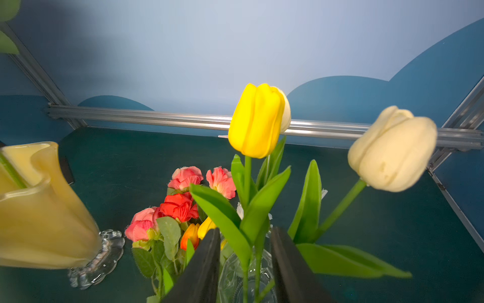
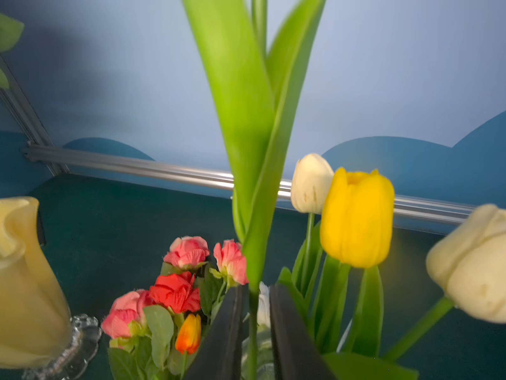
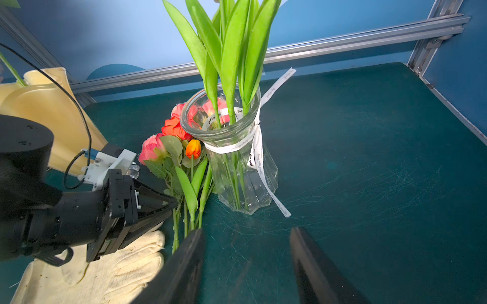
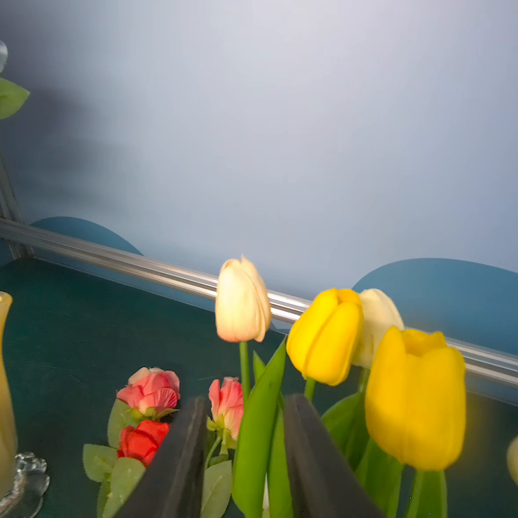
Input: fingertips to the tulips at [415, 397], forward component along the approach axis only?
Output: 1.5cm
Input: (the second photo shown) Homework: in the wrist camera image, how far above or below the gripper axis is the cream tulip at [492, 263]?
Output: 1.9cm up
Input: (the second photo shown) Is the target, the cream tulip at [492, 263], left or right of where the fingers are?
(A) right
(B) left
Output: A
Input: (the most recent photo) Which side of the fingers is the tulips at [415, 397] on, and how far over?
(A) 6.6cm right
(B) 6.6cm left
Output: A
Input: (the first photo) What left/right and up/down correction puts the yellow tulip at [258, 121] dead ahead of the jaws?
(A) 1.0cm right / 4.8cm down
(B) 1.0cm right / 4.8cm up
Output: B
